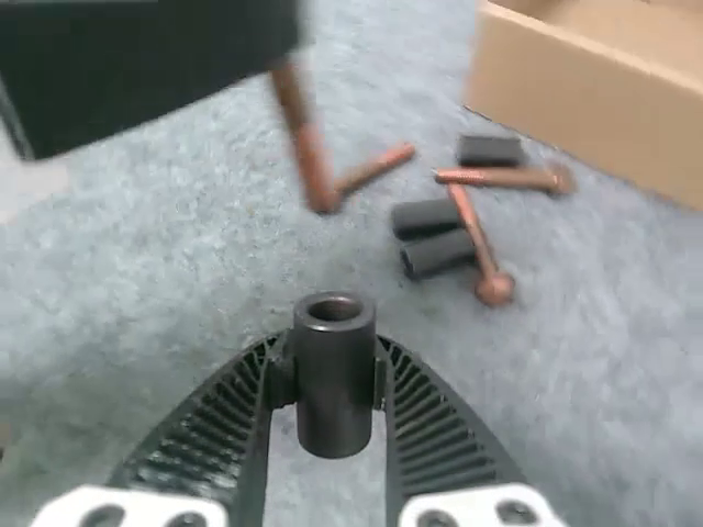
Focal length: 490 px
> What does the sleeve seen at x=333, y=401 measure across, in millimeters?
Roughly 19 millimeters
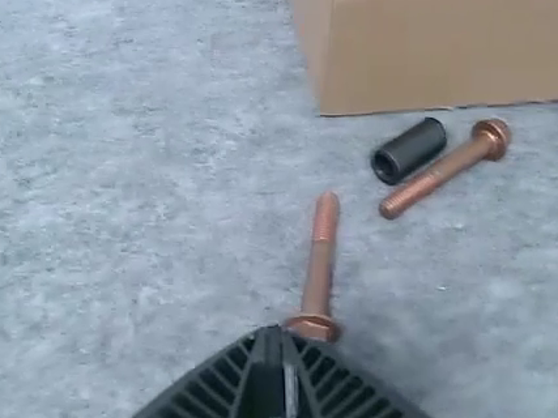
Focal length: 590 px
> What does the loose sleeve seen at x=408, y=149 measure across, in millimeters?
Roughly 18 millimeters
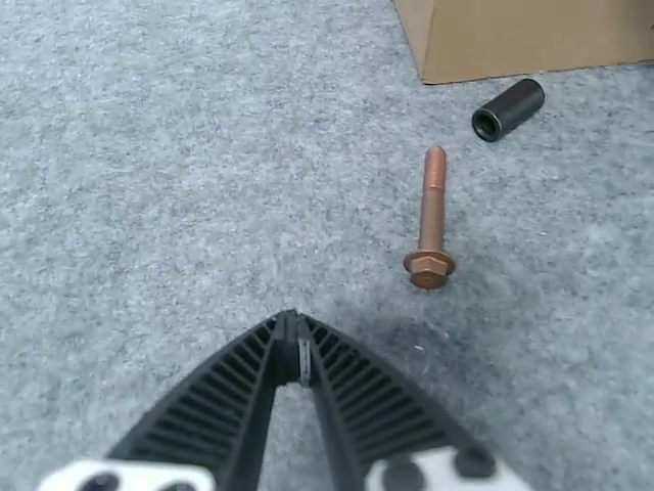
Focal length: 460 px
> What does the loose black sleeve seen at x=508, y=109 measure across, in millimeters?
Roughly 18 millimeters
